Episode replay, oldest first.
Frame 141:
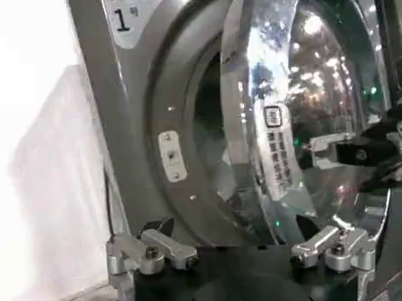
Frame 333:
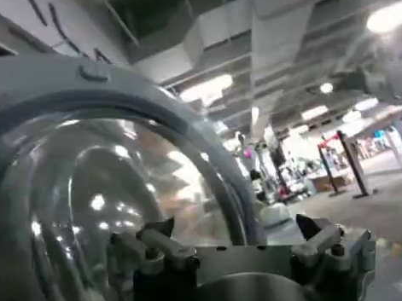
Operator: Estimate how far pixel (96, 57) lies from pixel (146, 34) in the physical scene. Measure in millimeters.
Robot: About 1842 mm.
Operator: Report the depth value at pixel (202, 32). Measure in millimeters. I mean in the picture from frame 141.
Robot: About 478 mm.
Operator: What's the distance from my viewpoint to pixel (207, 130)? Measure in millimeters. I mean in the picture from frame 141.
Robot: About 494 mm.
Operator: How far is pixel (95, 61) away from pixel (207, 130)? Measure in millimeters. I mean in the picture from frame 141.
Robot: About 204 mm.
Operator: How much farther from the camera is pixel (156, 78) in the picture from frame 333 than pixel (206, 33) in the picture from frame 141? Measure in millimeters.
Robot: 5274 mm.
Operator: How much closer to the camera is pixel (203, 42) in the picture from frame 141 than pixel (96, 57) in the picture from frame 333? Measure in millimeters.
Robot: 3034 mm.
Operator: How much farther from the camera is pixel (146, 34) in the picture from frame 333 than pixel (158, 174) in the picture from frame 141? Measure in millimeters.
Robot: 4609 mm.
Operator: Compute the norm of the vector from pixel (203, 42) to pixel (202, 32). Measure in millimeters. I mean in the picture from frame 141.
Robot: About 18 mm.
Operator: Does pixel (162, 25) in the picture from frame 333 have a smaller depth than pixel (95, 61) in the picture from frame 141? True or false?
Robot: False.
